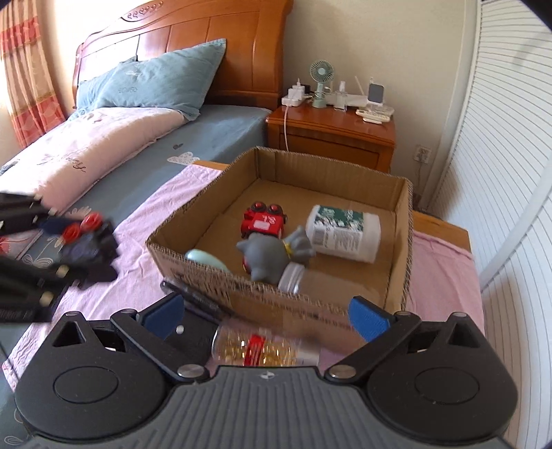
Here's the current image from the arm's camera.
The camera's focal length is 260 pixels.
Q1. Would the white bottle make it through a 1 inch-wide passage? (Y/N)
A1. N

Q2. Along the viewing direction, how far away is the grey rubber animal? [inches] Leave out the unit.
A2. 10.2

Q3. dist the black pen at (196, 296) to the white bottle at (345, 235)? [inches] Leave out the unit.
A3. 6.6

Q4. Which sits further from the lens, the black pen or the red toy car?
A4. red toy car

